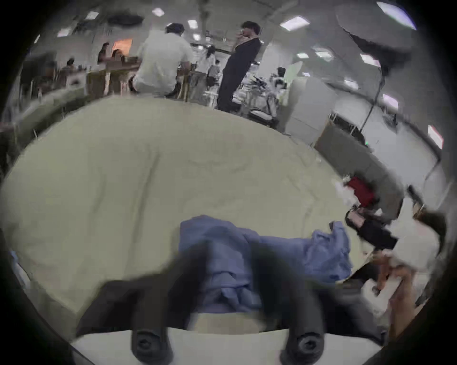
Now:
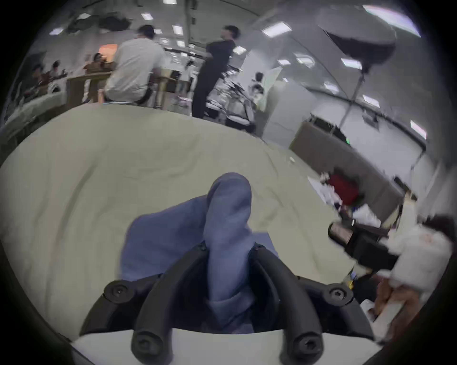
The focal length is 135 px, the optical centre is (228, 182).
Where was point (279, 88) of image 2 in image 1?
[300, 83]
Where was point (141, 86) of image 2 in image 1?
[170, 80]
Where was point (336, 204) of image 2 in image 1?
[354, 206]
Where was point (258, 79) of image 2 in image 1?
[281, 74]
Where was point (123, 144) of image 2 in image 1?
[179, 138]
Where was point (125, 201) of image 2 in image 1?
[205, 193]
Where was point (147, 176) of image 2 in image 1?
[216, 170]
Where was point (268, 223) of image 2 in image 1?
[310, 213]
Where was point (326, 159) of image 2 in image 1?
[348, 161]
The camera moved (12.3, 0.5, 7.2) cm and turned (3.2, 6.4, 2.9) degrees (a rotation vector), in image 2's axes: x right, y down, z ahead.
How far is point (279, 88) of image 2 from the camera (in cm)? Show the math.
Same point in image 1: (300, 83)
Lens distortion: too large to triangulate
Depth by eye: about 268.7 cm
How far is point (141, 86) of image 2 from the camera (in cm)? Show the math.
Same point in image 1: (170, 80)
Lens distortion: too large to triangulate
Depth by eye: about 89.6 cm
